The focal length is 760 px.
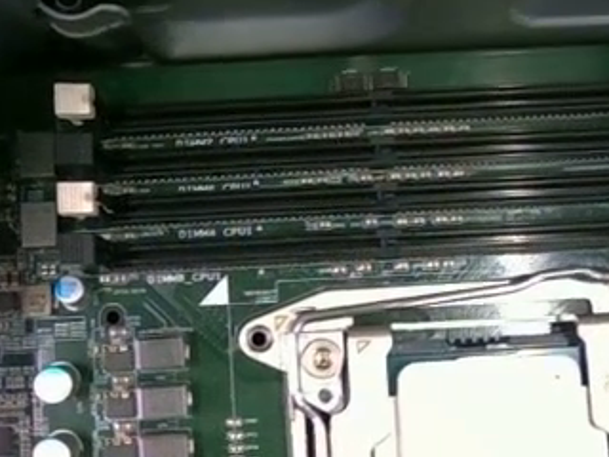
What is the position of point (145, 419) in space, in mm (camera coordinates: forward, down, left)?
(155, 41, 34)

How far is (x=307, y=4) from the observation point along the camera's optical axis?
160mm

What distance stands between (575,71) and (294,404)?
0.318 feet

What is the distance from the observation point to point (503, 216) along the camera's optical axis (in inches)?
6.76

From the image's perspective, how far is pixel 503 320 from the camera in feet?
0.545

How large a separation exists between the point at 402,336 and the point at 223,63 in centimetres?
7.3

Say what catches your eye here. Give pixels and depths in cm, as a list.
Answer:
- green motherboard (187, 456): 15.2 cm
- cpu cover (330, 456): 15.7 cm

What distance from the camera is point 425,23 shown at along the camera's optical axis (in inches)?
6.71

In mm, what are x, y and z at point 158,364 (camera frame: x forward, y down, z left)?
(155, 29, 30)

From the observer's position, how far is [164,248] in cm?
16.3

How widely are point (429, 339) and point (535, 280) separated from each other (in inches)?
1.06

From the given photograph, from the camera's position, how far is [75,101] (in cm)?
15.0

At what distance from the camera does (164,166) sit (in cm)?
16.6

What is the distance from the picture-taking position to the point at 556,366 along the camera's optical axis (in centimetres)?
16.3

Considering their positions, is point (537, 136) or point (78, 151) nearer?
point (78, 151)

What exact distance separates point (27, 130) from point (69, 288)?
3.9 cm

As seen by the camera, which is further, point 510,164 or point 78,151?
point 510,164
